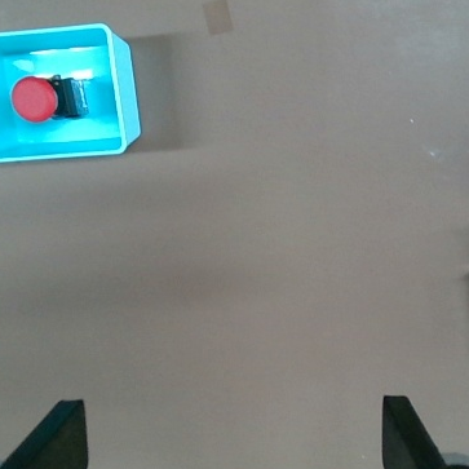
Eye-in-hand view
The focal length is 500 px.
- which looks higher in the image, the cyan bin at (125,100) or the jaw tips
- the cyan bin at (125,100)
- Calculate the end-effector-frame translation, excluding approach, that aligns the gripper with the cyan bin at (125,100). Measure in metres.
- 0.120 meters to the left, then 0.145 meters up
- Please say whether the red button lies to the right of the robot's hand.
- nope
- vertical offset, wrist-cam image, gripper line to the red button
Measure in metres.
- 0.140 meters up
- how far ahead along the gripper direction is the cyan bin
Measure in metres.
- 0.302 meters
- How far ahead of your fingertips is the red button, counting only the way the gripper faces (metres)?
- 0.269 meters
